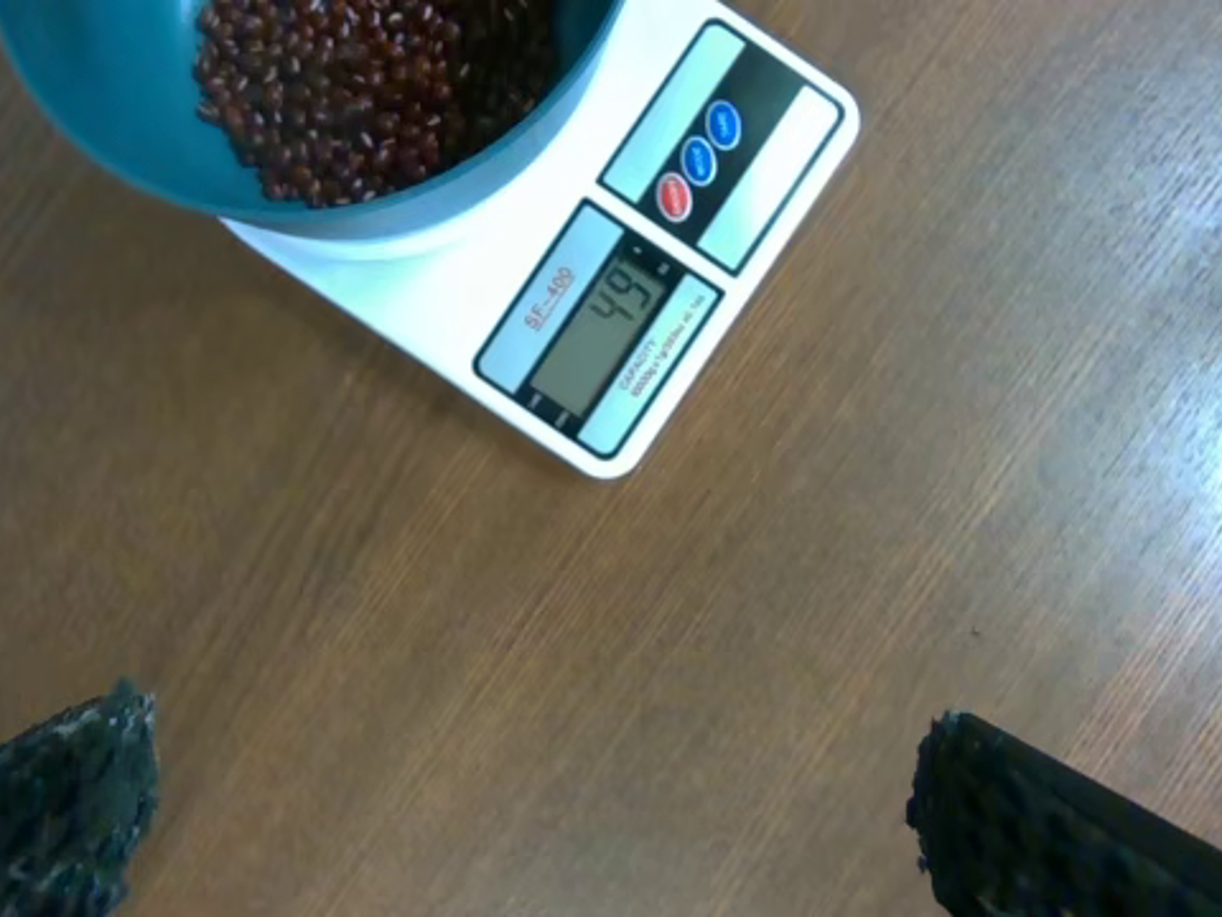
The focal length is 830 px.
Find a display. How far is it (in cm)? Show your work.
Location: (589, 347)
Opposite edges: (554, 401), (642, 270)
Apparent size = √((642 - 554)² + (401 - 270)²) = 158 px
Actual size ≈ 5.2 cm
Distance from the camera = focal length · actual size / apparent size = 830 · 5.2 / 158 = 27.3 cm
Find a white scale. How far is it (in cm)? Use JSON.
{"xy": [566, 296], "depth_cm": 27.0}
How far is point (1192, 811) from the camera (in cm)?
26.1
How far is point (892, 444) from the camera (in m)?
0.277
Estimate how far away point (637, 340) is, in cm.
27.0
